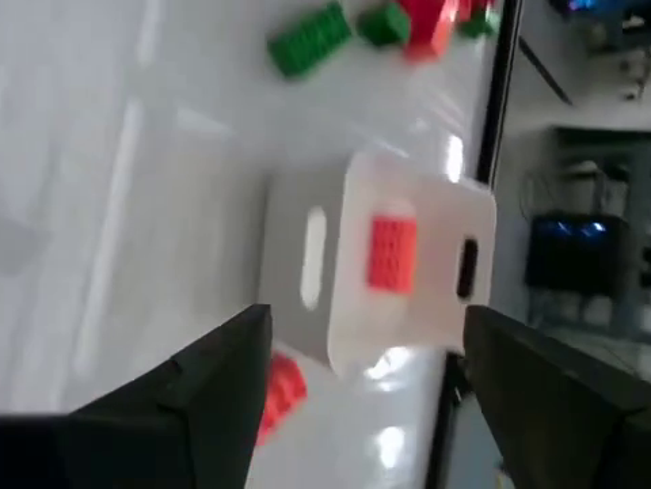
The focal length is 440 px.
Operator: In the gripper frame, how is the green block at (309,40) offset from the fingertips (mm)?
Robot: left: 25 millimetres, up: 82 millimetres, forward: 242 millimetres
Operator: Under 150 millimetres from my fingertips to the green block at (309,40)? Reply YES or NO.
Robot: NO
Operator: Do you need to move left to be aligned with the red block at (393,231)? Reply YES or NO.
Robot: NO
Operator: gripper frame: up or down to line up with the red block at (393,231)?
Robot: down
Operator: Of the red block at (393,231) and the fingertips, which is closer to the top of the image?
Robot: the red block at (393,231)
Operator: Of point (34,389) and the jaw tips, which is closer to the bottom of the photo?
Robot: point (34,389)
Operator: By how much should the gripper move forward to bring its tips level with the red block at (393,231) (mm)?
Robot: 264 millimetres
